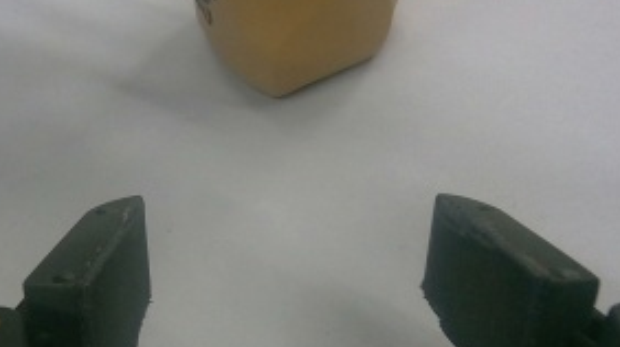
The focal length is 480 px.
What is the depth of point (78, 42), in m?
0.215
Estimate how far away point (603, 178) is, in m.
0.138
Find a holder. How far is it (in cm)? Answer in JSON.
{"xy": [300, 25], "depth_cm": 14.8}
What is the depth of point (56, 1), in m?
0.237
